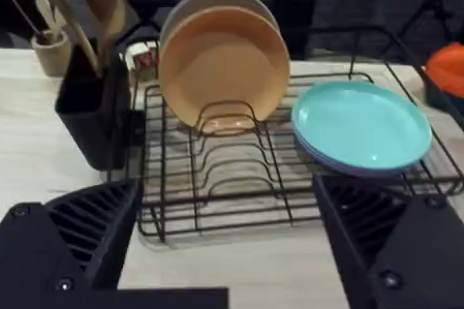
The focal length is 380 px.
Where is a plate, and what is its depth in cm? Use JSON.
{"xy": [364, 129], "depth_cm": 51.3}
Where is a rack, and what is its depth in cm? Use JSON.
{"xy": [228, 182], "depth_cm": 49.1}
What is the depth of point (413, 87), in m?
0.620
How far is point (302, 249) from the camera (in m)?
0.426
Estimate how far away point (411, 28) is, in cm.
240.2
